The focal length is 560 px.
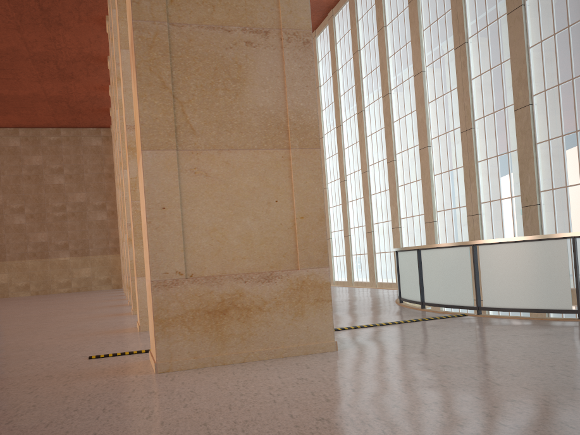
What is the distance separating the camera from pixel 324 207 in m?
9.75

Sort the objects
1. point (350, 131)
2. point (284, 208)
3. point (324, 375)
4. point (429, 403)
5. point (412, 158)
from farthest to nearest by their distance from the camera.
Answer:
point (350, 131) > point (412, 158) > point (284, 208) > point (324, 375) > point (429, 403)

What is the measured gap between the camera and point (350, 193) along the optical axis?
35.1 metres

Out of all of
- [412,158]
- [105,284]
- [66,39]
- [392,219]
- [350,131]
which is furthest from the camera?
[105,284]

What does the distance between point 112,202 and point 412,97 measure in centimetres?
4151

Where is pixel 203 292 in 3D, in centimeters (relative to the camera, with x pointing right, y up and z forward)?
(-139, -121, 898)

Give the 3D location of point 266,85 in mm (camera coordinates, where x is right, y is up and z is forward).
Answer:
(-397, 2230, 9677)

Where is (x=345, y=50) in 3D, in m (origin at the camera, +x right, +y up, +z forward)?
(3.37, 10.21, 35.05)

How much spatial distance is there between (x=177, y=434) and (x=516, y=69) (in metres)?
19.1

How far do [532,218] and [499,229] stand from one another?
1.99 m

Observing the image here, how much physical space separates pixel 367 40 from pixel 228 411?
2919cm

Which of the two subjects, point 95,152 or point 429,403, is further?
point 95,152

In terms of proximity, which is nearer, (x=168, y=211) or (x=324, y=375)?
(x=324, y=375)

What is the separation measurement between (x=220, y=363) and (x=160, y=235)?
2.27 m

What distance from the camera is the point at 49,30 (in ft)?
119

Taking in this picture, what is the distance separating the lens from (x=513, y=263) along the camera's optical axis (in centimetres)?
1224

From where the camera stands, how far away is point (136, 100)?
918 cm

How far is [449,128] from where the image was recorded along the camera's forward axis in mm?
24748

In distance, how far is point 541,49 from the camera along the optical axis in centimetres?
1938

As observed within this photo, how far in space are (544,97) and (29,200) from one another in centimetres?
5265

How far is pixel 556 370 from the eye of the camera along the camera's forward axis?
22.6ft

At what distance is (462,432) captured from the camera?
4.77 m

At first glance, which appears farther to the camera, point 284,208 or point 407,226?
point 407,226
